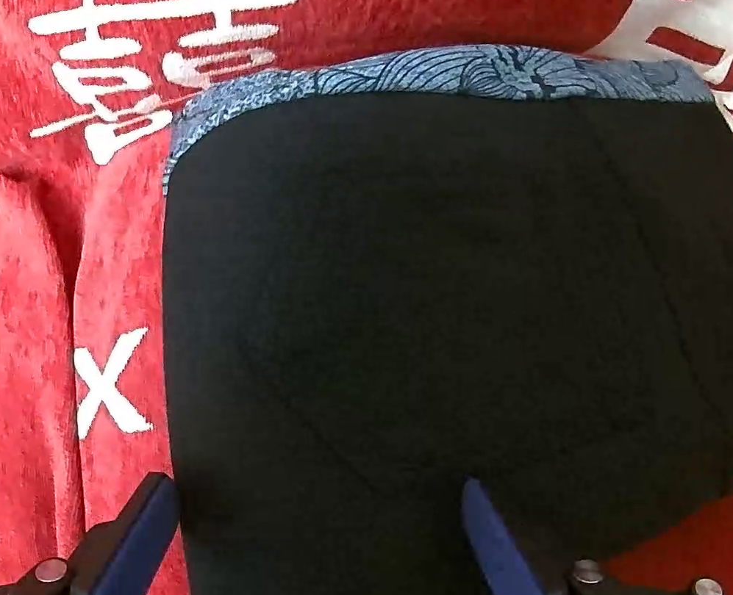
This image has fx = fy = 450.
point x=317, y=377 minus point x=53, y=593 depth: 6.0 centimetres
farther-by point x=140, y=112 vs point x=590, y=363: 12.8 centimetres
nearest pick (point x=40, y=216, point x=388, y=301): point x=388, y=301
